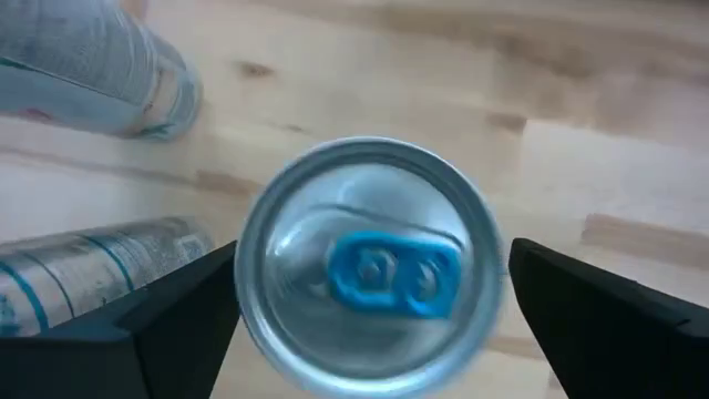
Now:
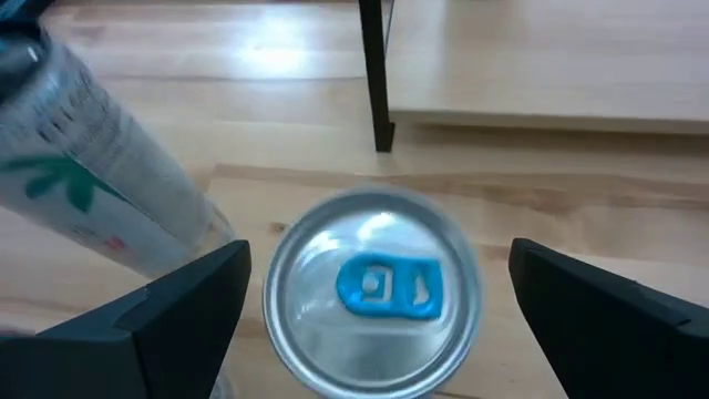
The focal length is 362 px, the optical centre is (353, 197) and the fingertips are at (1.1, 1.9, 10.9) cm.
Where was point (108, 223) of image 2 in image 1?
[21, 97]
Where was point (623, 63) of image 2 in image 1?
out of view
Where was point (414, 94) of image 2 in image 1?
out of view
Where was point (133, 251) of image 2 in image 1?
[63, 119]
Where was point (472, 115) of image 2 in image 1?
out of view
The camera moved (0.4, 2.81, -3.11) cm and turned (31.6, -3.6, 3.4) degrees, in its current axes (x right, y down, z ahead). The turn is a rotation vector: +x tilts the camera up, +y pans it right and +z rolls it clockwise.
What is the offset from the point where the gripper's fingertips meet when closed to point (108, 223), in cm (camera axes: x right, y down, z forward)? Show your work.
In image 1: (21, 97)
Lens distortion: small
Corrected for the turn = (21, 97) rotated by (-31.6, 3.6, -3.4) degrees = (56, 321)
Shift in y = 321 - 223 = 98 px
Pixels from centre = 321 - 197 = 124 px
Depth = (focal length · move down - pixels from centre · move ahead) / shift = (362 · 2.81 - 124 · (-3.11)) / 98 = (1017.22 - (-385.64)) / 98 = 1402.86 / 98 = 14.3 cm
Right of the camera ≈ -9.8 cm
Down from the camera ≈ 1.0 cm
Offset = (right, down, depth) - fingertips = (-9.8, 1.0, 14.3) - (1.1, 1.9, 10.9) = (-10.9, -0.9, 3.4) cm
If I closed now, would that point be between the fingertips? no
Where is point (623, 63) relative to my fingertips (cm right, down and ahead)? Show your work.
In image 1: out of view, so can't triangulate
Depth by eye ≈ 22.5 cm
Right of the camera ≈ 17.1 cm
Down from the camera ≈ -8.5 cm
Offset = (right, down, depth) - fingertips = (17.1, -8.5, 22.5) - (1.1, 1.9, 10.9) = (16.0, -10.4, 11.6) cm
If I closed now, would that point be between the fingertips? no
